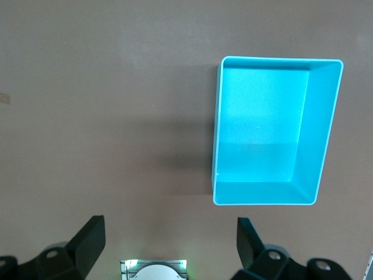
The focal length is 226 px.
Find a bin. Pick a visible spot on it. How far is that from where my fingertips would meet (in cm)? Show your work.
Where the fingertips would meet: at (173, 222), depth ≈ 16.4 cm
Bin: at (323, 129), depth ≈ 48.6 cm
Ahead = object depth - fingertip depth = 48.6 - 16.4 = 32.2 cm
Right of the fingertips ≈ 30.5 cm
Down from the fingertips ≈ -8.5 cm
Total distance = √(ahead² + right² + down²) = √(32.2² + 30.5² + (-8.5)²) = 45.2 cm
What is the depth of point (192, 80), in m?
0.532
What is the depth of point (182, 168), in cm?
59.2
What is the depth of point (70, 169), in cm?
58.3
